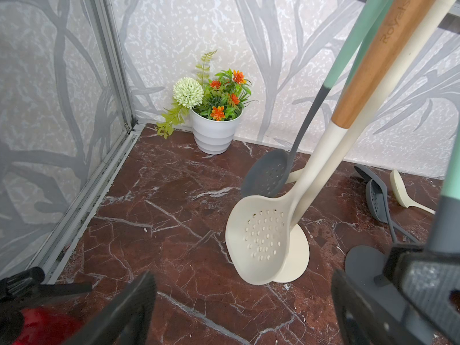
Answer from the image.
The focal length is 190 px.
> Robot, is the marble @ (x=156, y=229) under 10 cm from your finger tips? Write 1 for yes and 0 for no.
0
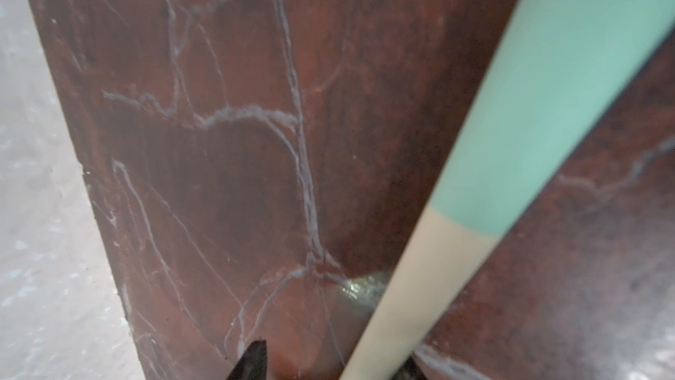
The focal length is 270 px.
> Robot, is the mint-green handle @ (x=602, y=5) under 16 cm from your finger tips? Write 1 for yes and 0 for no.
1
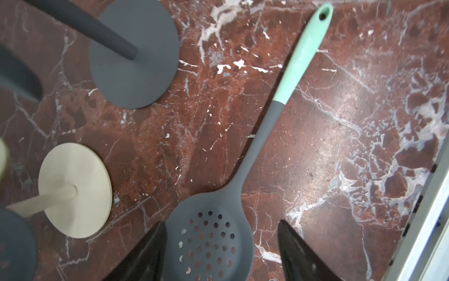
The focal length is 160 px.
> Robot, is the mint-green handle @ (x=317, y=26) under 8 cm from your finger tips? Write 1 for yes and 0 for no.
0
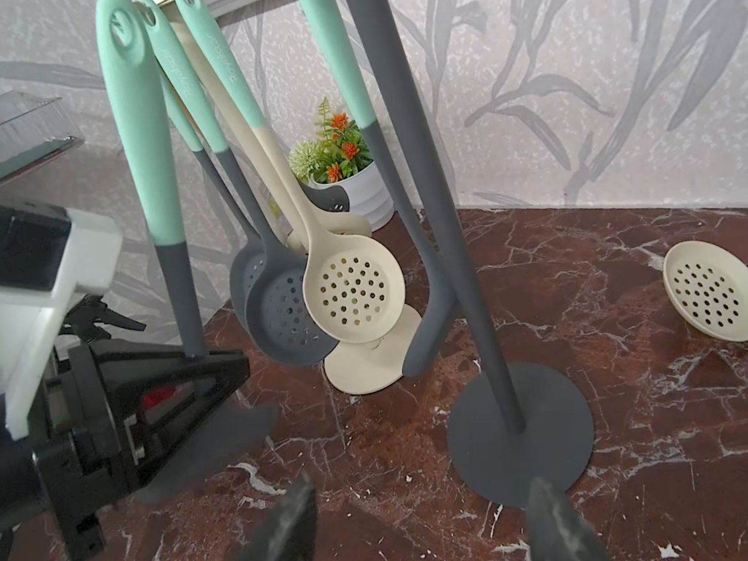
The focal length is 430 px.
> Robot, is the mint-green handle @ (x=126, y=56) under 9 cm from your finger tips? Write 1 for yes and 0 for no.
0
